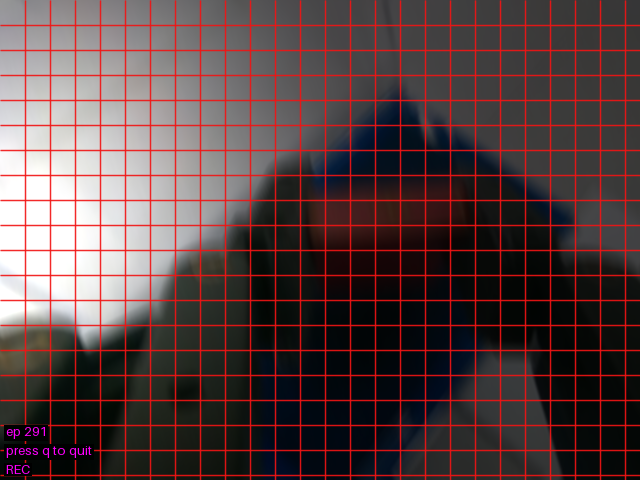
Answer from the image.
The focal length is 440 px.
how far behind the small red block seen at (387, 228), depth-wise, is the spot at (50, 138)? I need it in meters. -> 0.085m
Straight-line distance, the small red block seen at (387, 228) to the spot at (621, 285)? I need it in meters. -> 0.046m
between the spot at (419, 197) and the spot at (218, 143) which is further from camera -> the spot at (218, 143)
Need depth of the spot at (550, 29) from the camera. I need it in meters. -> 0.208m
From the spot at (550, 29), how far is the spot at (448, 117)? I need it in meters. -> 0.082m
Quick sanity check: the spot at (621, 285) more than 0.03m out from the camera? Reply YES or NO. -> YES
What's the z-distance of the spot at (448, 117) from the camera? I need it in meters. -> 0.186m
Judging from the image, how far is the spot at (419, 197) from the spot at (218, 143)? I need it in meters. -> 0.108m
